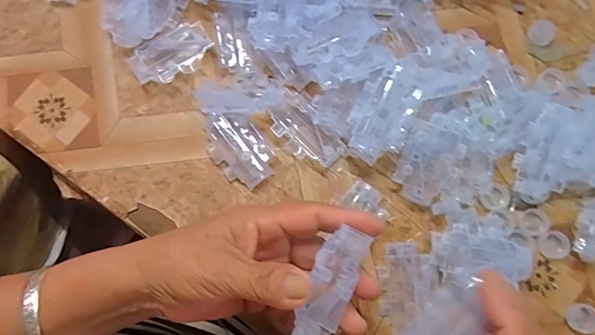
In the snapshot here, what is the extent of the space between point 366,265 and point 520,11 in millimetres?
263

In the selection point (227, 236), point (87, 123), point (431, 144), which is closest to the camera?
point (227, 236)

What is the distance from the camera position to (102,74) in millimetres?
343

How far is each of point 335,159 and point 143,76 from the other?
0.175m

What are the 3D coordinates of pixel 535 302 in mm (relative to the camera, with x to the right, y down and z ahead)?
(180, 102, 295)

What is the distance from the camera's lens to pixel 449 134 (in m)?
0.299

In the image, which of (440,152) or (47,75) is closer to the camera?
(440,152)

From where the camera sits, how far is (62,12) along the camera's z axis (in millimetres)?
361

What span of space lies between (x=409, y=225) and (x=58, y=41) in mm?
342

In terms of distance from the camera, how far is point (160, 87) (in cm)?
33.9

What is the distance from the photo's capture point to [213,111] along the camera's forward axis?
31.5cm

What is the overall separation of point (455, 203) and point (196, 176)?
20.4 cm

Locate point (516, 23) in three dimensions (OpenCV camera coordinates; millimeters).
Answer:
(192, -127, 351)

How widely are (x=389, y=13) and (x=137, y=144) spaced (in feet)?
0.790

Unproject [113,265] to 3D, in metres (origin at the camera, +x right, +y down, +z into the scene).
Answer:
(-0.110, 0.058, 0.234)

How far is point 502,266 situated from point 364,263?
0.097 metres

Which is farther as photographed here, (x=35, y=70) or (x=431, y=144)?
(x=35, y=70)

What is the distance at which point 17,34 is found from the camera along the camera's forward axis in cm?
35.6

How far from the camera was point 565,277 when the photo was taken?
0.979 ft

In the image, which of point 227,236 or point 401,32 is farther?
point 401,32

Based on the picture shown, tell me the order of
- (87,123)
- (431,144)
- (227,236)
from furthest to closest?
(87,123) → (431,144) → (227,236)

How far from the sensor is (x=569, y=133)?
0.943 feet

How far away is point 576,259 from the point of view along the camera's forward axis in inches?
11.86
